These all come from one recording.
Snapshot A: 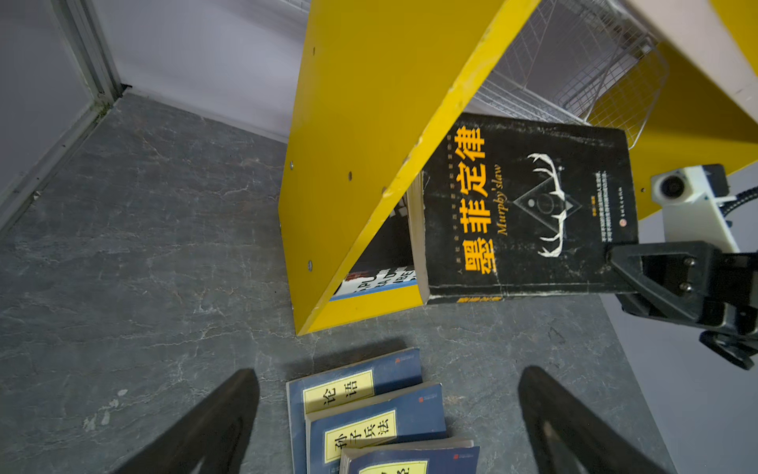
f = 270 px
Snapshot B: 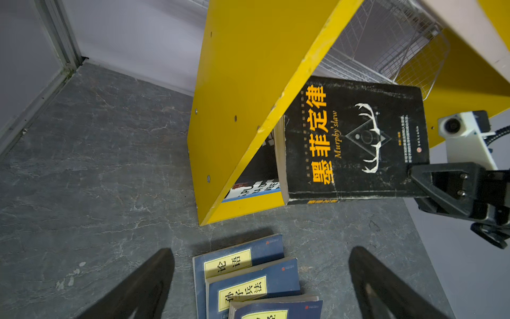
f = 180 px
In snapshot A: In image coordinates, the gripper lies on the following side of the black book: left.
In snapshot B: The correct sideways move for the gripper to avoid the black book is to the left.
